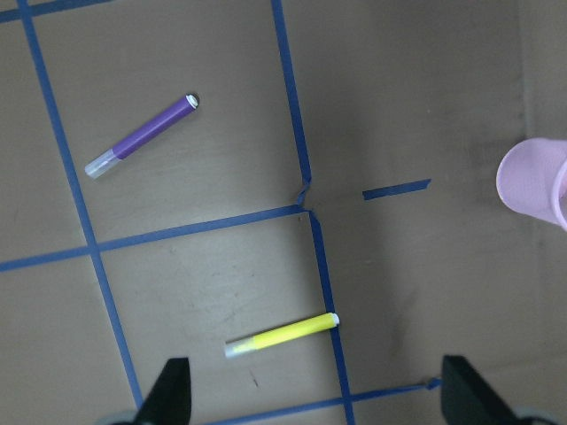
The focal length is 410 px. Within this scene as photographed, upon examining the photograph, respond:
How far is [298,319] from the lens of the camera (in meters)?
0.464

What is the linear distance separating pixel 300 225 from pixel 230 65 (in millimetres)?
178

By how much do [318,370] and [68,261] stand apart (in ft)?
0.999

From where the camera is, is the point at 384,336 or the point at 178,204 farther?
the point at 384,336

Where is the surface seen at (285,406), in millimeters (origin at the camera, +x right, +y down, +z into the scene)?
(-2, 231, 486)

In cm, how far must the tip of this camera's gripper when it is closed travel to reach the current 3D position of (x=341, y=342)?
32.8

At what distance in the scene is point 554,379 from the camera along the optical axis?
49.1 centimetres

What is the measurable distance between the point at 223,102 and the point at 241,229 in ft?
0.440

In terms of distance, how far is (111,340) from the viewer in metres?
0.461

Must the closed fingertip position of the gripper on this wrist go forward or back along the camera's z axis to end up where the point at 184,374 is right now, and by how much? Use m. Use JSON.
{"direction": "back", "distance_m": 0.025}

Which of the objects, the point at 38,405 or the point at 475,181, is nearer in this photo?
the point at 475,181

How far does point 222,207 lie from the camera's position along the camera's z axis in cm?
43.6

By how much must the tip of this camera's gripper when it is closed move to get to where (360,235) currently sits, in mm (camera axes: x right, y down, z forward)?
(68, -33, 287)

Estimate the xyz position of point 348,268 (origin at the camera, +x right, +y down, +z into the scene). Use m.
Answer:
(0.068, 0.063, 0.454)

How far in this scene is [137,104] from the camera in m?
0.413

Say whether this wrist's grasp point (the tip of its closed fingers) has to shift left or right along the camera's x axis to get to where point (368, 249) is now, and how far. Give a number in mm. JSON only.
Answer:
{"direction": "right", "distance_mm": 78}

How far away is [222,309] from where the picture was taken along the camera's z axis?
45.9cm

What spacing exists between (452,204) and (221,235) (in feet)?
0.828

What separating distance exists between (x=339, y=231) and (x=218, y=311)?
0.532 ft

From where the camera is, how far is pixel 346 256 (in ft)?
1.481

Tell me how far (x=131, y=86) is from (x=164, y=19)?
72 mm

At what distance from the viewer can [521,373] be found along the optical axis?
0.488 metres

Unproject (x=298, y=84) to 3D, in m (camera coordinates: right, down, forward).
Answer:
(0.011, -0.129, 0.414)

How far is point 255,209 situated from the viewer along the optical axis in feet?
1.436
